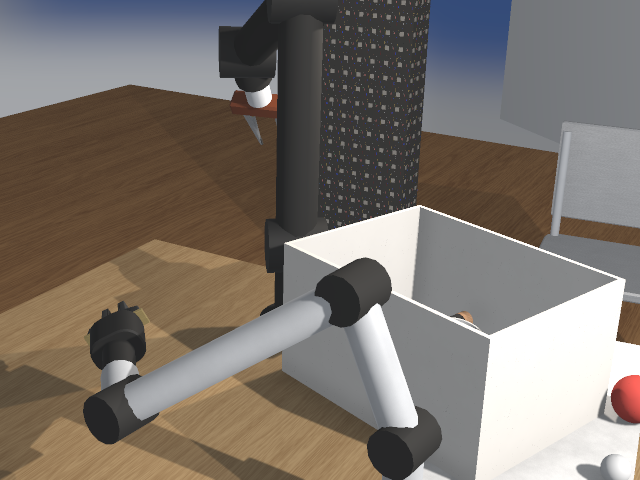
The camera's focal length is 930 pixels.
Q: What's the straight distance from point (76, 401) over to the ball at (615, 467)?
A: 0.77 meters
Q: What's the straight distance from point (276, 281) over to point (407, 403)?
A: 0.56 meters
Q: What's the straight distance from point (524, 91) over to point (355, 319)?
A: 5.60 meters
Q: What's the straight distance from point (12, 203) over to point (429, 269)?
A: 3.52 meters
Q: Find which of point (407, 403) and point (76, 401) lies farther from the camera.
A: point (76, 401)
Q: What's the distance to the ball at (615, 467) from the camera position?
A: 1.22 meters
Q: Point (12, 203): less than 3 meters from camera? True or false?
A: false
Q: Checking: how far is point (276, 281) from my camera right now?
A: 1.58 meters
